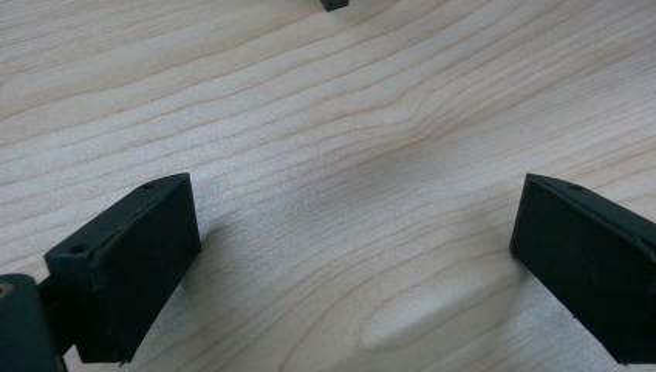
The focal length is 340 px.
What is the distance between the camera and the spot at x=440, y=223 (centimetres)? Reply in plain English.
Roughly 9.9 centimeters from the viewpoint.
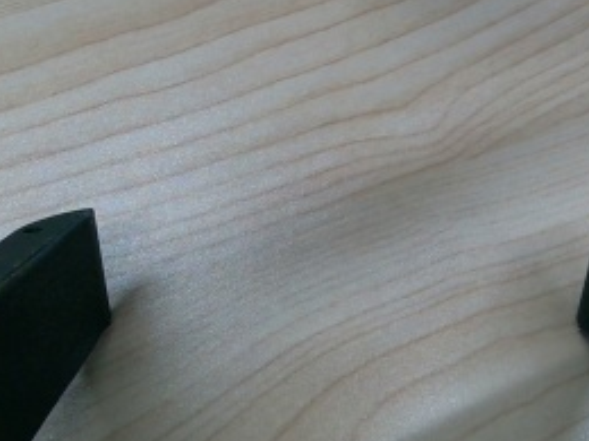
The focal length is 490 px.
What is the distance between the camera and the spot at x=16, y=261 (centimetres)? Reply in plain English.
Roughly 6.5 centimeters from the viewpoint.
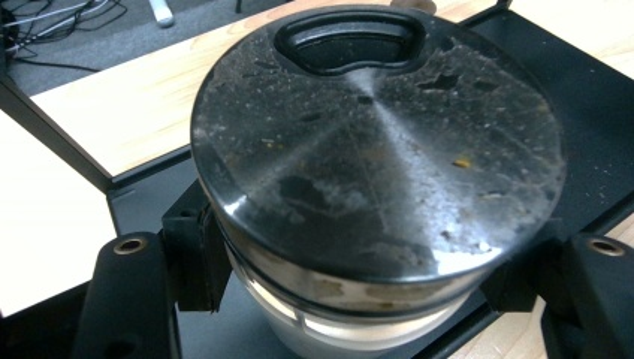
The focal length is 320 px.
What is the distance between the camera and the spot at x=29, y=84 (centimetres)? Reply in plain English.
Roughly 126.7 centimeters from the viewpoint.
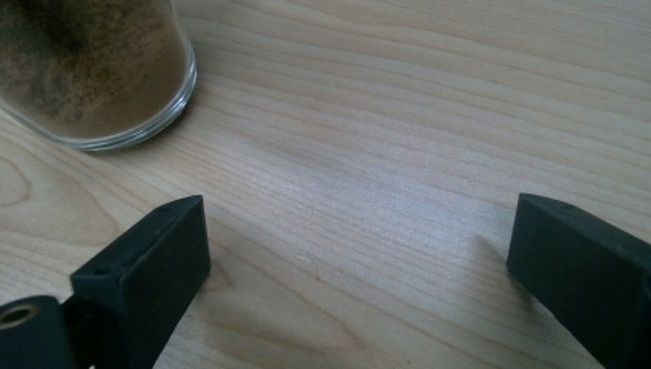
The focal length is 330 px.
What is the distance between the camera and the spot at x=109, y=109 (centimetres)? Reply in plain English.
Roughly 9.7 centimeters from the viewpoint.
